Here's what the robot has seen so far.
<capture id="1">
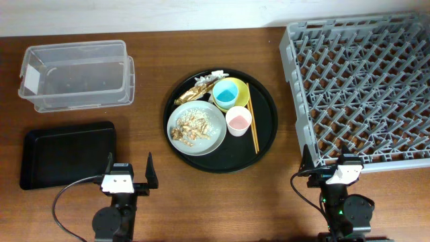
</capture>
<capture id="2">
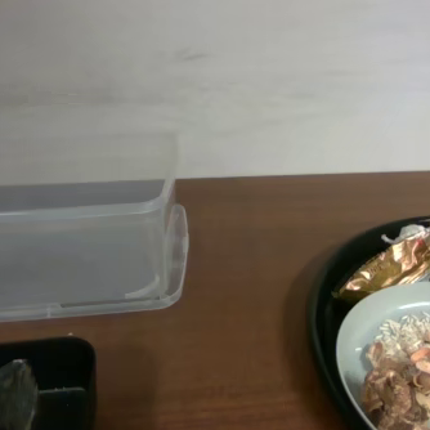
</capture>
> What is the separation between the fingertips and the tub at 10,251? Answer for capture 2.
0.342 m
